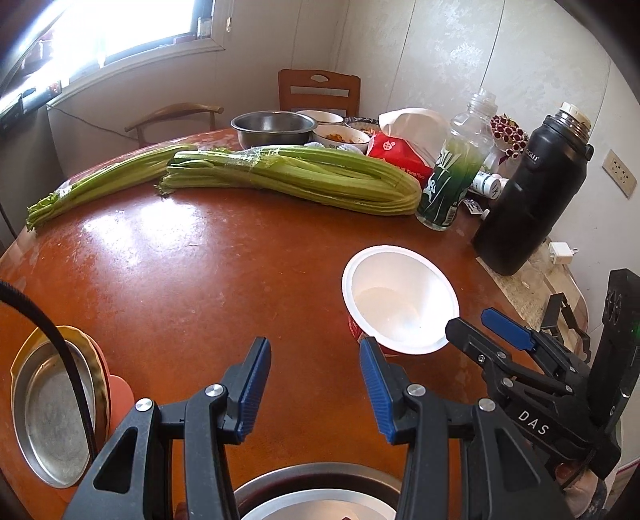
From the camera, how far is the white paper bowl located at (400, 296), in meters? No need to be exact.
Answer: 0.25 m
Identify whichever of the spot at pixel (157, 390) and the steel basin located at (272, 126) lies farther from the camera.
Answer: the steel basin located at (272, 126)
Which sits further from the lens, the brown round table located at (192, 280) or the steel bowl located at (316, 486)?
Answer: the brown round table
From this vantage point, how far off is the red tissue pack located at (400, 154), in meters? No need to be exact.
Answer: 0.35 m
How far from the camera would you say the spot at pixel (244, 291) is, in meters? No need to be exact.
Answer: 0.24 m
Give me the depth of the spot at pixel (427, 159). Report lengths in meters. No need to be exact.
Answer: 0.34 m
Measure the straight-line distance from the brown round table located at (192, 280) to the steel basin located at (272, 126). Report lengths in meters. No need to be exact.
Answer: 0.37 m
